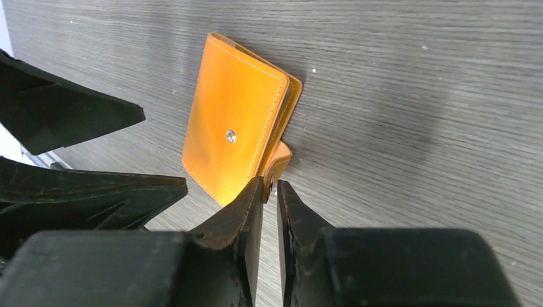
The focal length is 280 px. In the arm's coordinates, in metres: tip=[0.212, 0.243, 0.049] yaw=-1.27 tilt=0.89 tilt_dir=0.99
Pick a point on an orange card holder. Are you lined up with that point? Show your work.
Orange card holder: pixel (234, 137)
Going straight down, the gripper lands at: (302, 170)
Gap right in the picture: about -0.039 m
Gap up in the picture: about 0.020 m
Picture right, in the arm's axes = (cos(yaw), sin(yaw)) = (cos(-1.27), sin(-1.27)) = (0.296, -0.955)
Picture up, in the arm's axes = (-sin(yaw), cos(yaw)) = (0.955, 0.296)
Move = gap right * picture right + gap up * picture up = -0.039 * (0.296, -0.955) + 0.020 * (0.955, 0.296) = (0.008, 0.043) m
Goal = tip + move = (0.212, 0.243) + (0.008, 0.043) = (0.220, 0.286) m
Length of the move = sqrt(0.008^2 + 0.043^2) = 0.044 m
Lined up (within 0.02 m)? 0.044 >= 0.02, so no
